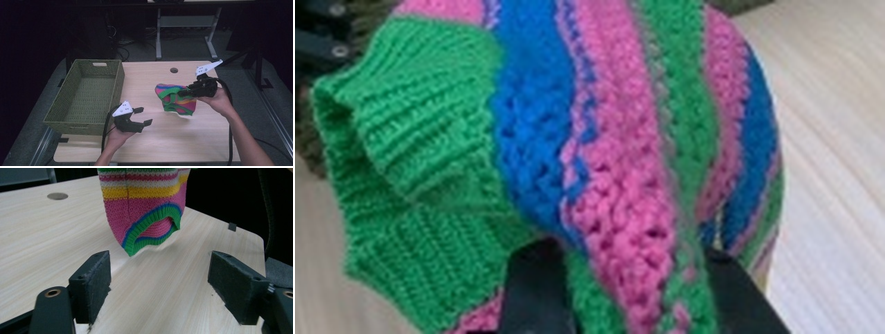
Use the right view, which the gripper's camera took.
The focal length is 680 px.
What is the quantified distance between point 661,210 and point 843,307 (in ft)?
0.791

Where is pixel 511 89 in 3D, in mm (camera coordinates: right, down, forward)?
(-12, -11, 101)

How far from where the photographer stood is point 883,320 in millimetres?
292

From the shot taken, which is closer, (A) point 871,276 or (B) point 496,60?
(B) point 496,60

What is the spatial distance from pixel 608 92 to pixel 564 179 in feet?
0.056

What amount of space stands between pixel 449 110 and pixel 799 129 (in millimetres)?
304

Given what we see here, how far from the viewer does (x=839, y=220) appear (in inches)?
13.00

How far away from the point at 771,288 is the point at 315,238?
0.248m

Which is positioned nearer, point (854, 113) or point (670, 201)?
point (670, 201)

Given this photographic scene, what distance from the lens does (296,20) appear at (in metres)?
0.268

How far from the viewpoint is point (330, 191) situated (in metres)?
0.400

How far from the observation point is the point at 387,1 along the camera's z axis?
1.180 ft

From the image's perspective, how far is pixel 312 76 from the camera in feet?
0.848

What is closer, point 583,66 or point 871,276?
point 583,66

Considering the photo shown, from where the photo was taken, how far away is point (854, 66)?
0.400 m

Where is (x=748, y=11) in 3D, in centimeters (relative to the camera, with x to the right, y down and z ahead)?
(10.0, -9.7, 45.0)

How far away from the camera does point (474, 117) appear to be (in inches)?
3.88

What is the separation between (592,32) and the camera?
120 mm

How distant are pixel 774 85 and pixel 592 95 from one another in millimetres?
320

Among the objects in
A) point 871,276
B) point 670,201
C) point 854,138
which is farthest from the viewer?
point 854,138

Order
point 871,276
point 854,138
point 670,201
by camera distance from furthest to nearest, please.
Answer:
point 854,138, point 871,276, point 670,201

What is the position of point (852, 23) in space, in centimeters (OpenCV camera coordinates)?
(15.6, -8.4, 42.7)
